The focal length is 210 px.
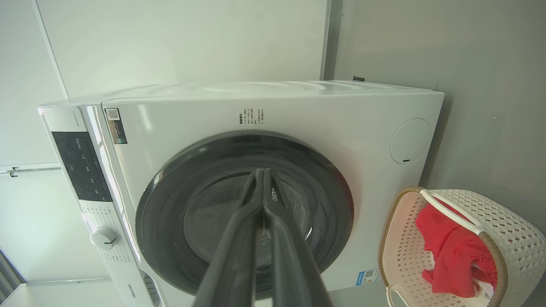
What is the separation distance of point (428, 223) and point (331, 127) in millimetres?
283

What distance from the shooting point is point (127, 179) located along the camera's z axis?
0.417 m

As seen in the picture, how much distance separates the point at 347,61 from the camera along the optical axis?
92.3 cm

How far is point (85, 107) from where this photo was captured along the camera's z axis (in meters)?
0.377

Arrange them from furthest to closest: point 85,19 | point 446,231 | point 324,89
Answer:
1. point 85,19
2. point 324,89
3. point 446,231

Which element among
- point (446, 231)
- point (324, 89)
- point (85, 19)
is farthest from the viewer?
point (85, 19)

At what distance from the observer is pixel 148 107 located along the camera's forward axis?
0.371 meters

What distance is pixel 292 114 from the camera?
0.416 meters

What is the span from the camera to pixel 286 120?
0.418m

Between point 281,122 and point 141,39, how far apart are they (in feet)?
2.627

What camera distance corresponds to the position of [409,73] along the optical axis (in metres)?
0.585

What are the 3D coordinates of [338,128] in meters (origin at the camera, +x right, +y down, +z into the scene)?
(0.136, -0.088, 0.442)

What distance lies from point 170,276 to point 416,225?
0.589m

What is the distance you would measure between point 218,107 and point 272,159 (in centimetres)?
14.1

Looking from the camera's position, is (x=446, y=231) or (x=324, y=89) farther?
(x=324, y=89)

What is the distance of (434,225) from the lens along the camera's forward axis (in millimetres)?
410

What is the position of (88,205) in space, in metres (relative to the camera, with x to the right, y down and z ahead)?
(-0.434, 0.085, 0.480)

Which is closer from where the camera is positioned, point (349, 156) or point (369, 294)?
point (349, 156)

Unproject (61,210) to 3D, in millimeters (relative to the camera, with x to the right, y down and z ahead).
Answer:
(-1106, 214, 1053)

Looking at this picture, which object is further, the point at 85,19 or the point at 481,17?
the point at 85,19

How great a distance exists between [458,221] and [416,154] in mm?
238

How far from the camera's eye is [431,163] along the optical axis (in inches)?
20.90

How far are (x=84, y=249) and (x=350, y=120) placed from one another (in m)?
1.567
